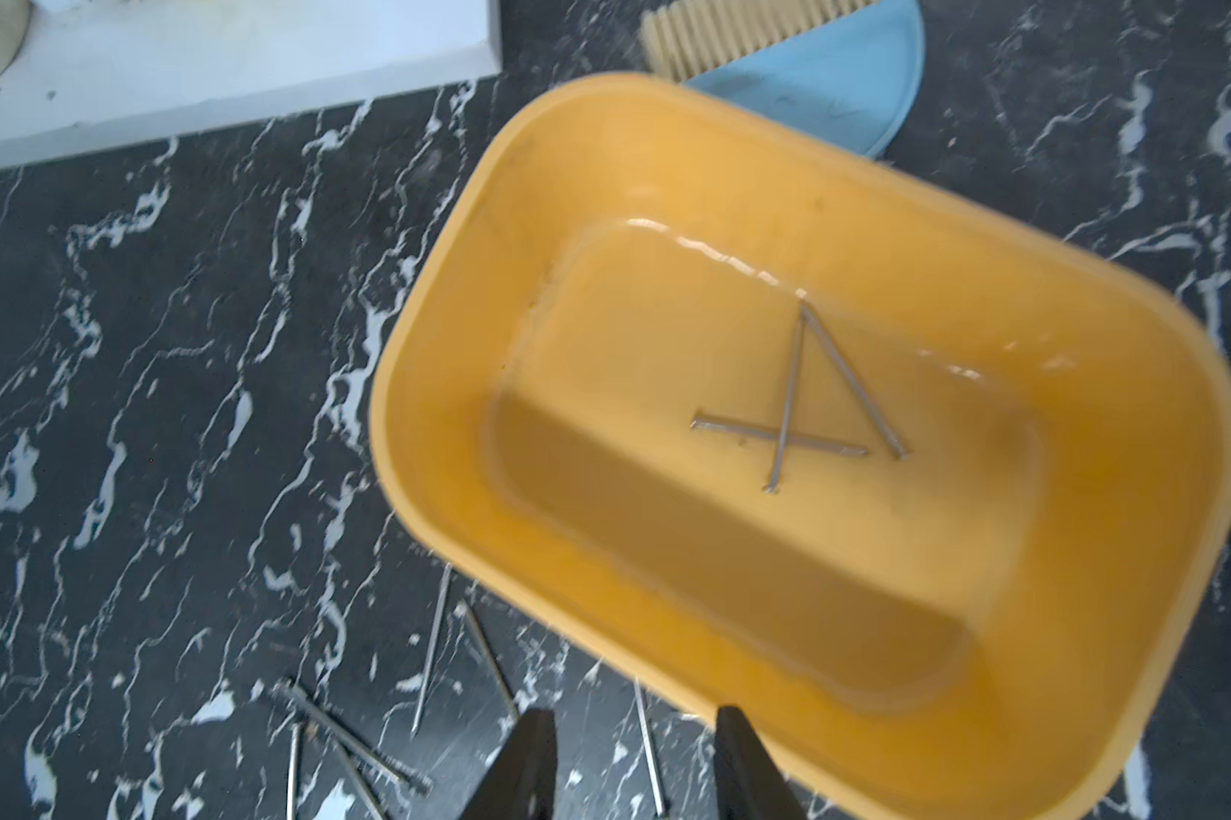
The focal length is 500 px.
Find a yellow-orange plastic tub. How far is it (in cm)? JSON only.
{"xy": [937, 611], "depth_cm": 19.8}
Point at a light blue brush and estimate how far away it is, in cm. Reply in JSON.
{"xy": [819, 66], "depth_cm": 22.8}
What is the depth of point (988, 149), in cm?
22.1
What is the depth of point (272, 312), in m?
0.26
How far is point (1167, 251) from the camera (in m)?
0.21
